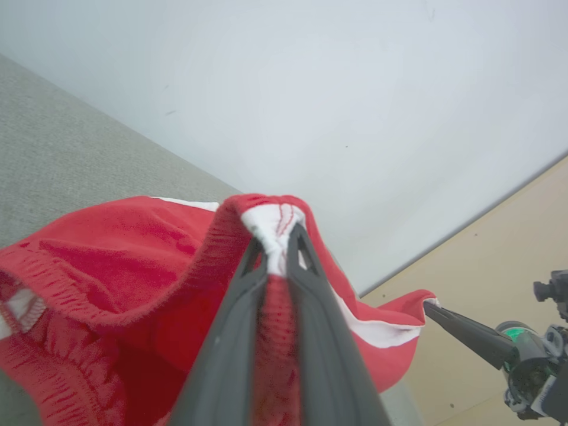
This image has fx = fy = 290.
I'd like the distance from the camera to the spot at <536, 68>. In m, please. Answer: 0.806 m
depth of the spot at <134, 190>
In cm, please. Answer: 28.8 cm
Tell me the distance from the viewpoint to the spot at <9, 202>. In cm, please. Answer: 17.5 cm
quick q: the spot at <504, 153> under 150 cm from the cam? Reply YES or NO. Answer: YES
